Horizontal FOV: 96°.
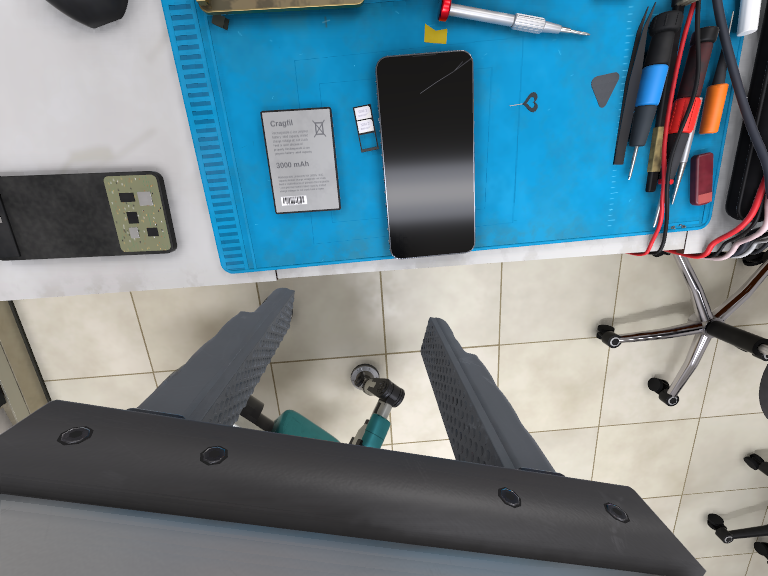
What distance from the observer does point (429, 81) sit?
264mm

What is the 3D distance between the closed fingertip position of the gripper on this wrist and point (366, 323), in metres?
0.967

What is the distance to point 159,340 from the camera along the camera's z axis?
3.778 feet

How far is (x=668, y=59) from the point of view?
10.33 inches

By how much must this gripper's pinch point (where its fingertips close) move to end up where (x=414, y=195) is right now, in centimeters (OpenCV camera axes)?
(4.0, -9.8, 8.0)

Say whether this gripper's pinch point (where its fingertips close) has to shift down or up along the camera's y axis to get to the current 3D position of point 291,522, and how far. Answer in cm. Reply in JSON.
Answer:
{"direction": "down", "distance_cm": 1.8}

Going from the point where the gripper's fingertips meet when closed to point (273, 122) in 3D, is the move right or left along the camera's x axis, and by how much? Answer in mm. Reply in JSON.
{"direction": "left", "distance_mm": 73}

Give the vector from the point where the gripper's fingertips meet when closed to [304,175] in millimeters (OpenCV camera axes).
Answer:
(-51, -114, 78)

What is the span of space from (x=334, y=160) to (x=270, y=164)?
0.052m

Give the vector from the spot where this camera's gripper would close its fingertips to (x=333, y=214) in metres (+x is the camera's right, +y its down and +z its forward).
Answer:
(-0.029, -0.084, 0.092)

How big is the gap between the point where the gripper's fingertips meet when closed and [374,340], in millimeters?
993

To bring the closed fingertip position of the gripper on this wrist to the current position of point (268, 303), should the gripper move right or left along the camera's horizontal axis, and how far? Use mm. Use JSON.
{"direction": "left", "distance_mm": 42}

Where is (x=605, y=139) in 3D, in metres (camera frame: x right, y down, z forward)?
(0.188, -0.126, 0.291)

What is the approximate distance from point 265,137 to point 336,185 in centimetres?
6.6

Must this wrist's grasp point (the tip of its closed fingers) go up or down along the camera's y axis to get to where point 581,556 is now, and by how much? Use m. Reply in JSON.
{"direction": "down", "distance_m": 0.027}

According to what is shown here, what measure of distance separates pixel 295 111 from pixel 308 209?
7.6 cm

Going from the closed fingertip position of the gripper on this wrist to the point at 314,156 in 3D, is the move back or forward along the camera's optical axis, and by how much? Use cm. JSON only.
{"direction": "forward", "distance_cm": 7.4}

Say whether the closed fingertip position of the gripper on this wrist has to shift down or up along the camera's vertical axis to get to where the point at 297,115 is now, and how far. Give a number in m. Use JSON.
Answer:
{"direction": "up", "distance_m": 0.157}

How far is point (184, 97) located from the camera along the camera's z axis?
26.7 centimetres

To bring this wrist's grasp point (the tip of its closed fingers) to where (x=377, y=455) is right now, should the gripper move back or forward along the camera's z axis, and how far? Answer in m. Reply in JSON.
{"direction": "back", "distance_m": 0.134}
